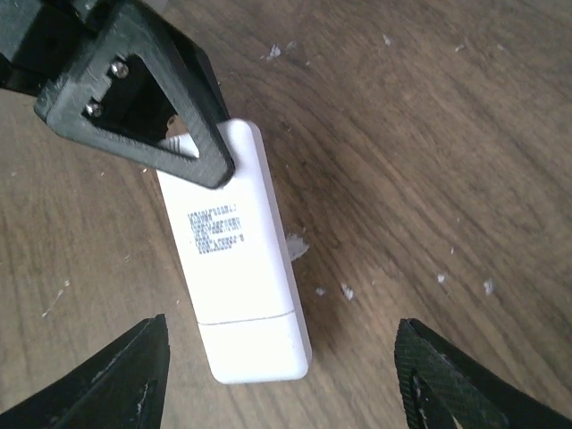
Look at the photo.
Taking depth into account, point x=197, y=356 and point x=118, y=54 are 176 mm apart.
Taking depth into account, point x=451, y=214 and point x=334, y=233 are 69 mm apart.
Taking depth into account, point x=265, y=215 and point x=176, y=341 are 125 mm apart.
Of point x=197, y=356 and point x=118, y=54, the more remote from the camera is point x=197, y=356.
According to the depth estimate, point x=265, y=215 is 159 mm from the camera.
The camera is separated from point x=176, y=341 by 228 mm.
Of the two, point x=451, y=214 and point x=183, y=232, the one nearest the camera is point x=183, y=232.
